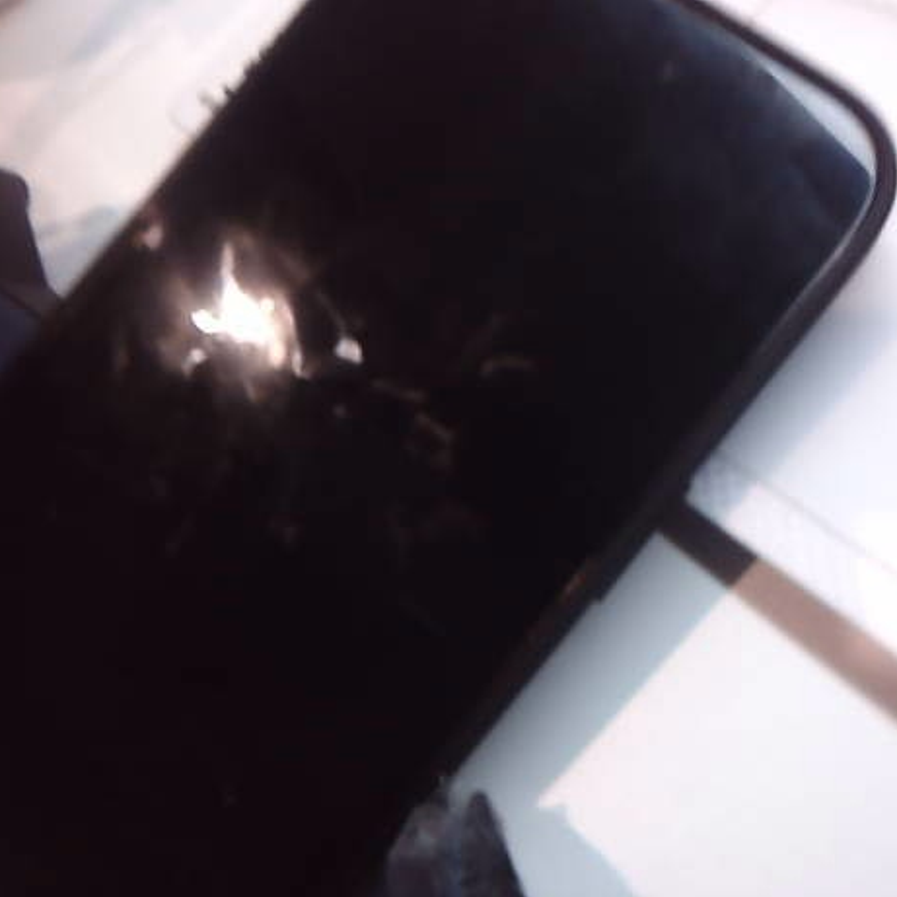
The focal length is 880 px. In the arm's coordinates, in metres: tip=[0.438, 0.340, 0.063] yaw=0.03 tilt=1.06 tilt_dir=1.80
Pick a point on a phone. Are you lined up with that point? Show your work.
Phone: pixel (339, 329)
Spot straight below the gripper: (509, 822)
Error right in the image: about -0.017 m
Error up in the image: about 0.061 m
Image right, in the arm's axes = (cos(yaw), sin(yaw)) = (cos(0.03), sin(0.03)) = (1.000, 0.030)
Image up, in the arm's axes = (-sin(yaw), cos(yaw)) = (-0.030, 1.000)
Move = error right * image right + error up * image up = -0.017 * (1.000, 0.030) + 0.061 * (-0.030, 1.000) = (-0.019, 0.060) m
Goal = tip + move = (0.438, 0.340) + (-0.019, 0.060) = (0.419, 0.400) m
Length of the move = sqrt((-0.019)^2 + 0.060^2) = 0.063 m
Lined up (within 0.02 m)? 0.063 >= 0.02, so no
